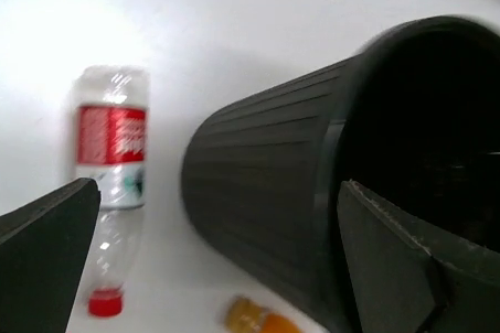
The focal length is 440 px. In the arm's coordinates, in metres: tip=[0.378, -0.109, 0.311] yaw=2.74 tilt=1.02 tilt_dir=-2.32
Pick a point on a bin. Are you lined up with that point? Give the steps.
Bin: at (273, 191)
Spot straight below the gripper: (83, 170)
Error right in the picture ≈ 0.080 m
Error up in the picture ≈ -0.009 m
Picture right, in the arm's axes = (cos(yaw), sin(yaw)) = (cos(2.74), sin(2.74)) = (-0.920, 0.391)
Picture up, in the arm's axes = (-sin(yaw), cos(yaw)) = (-0.391, -0.920)
Move = error right × picture right + error up × picture up = 0.080 × (-0.920, 0.391) + (-0.009) × (-0.391, -0.920) = (-0.070, 0.040) m
New position = tip + move = (0.378, -0.109) + (-0.070, 0.040) = (0.308, -0.069) m
Length of the move = √((-0.070)² + 0.040²) = 0.081 m
Lined up (within 0.02 m)? 0.081 ≥ 0.02, so no
